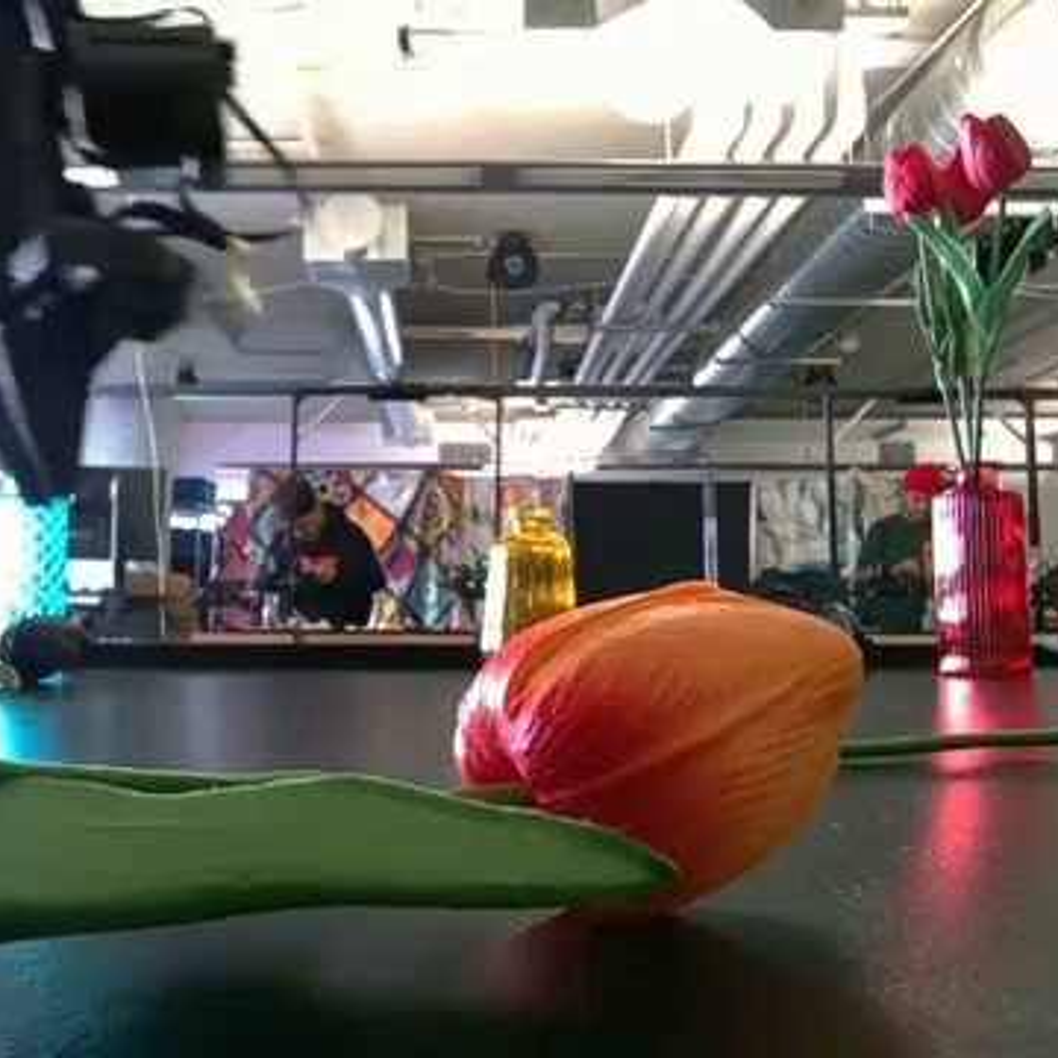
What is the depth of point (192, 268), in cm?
48.5
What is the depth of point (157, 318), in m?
0.491
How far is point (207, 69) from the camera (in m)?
0.450
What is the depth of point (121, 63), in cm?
44.1
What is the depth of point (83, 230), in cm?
37.2
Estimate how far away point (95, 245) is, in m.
0.375
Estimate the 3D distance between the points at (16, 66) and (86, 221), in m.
0.118
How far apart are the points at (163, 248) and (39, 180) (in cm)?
8.5
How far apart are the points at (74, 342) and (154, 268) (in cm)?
6.4
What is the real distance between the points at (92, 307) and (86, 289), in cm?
1.5
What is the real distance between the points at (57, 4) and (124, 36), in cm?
3.7
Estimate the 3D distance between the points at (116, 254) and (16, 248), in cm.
3.7
